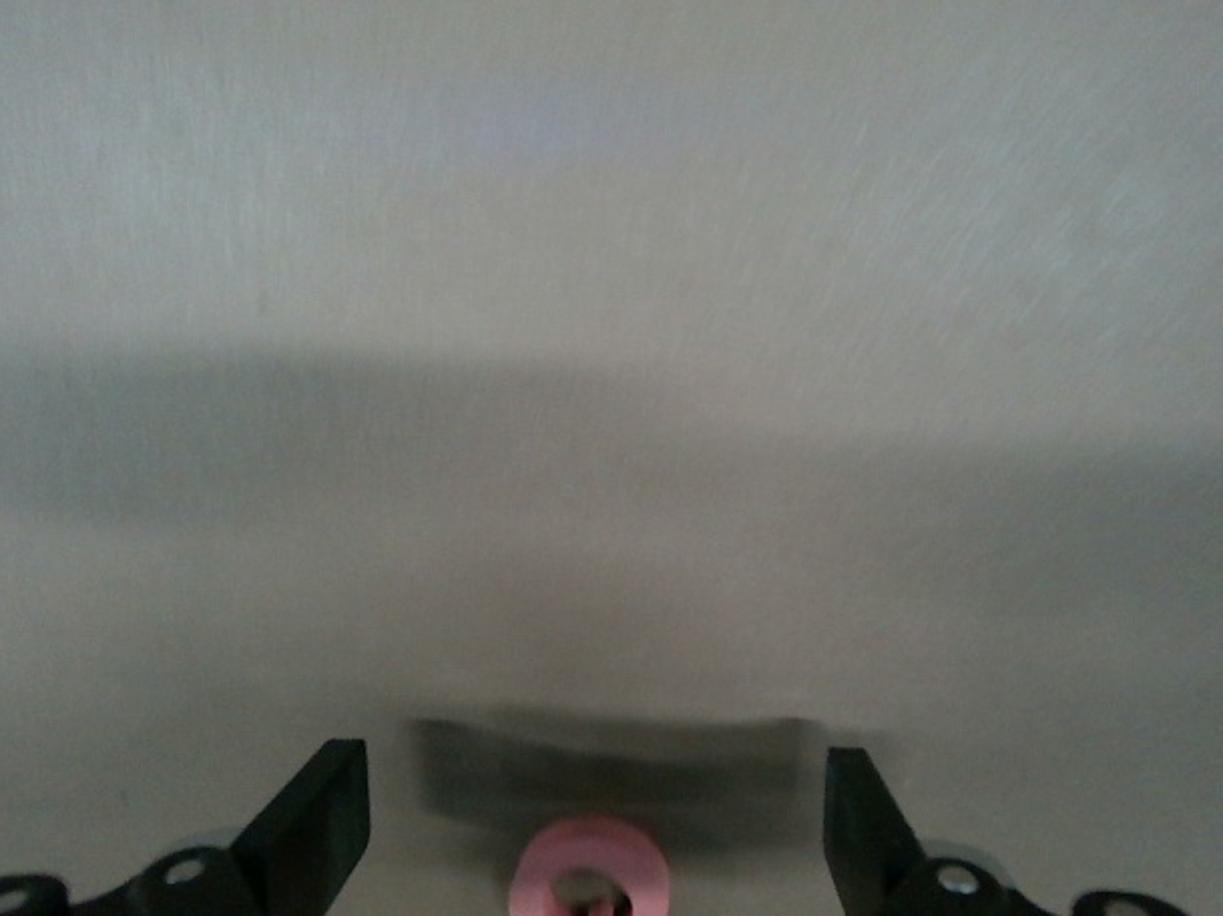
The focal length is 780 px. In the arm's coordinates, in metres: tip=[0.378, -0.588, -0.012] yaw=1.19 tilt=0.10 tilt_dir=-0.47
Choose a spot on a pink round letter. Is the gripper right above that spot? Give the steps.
Pink round letter: pixel (531, 910)
Where the gripper would land: (598, 785)
Error right in the picture: about -0.014 m
Error up in the picture: about -0.023 m
Picture right, in the arm's axes = (cos(yaw), sin(yaw)) = (cos(1.19), sin(1.19)) = (0.372, 0.928)
Picture up, in the arm's axes = (-sin(yaw), cos(yaw)) = (-0.928, 0.372)
Move = error right * picture right + error up * picture up = -0.014 * (0.372, 0.928) + (-0.023) * (-0.928, 0.372) = (0.016, -0.022) m
New position = tip + move = (0.378, -0.588) + (0.016, -0.022) = (0.394, -0.610) m
Distance to move = sqrt(0.016^2 + (-0.022)^2) = 0.027 m
Lined up (within 0.02 m)? 0.027 >= 0.02, so no
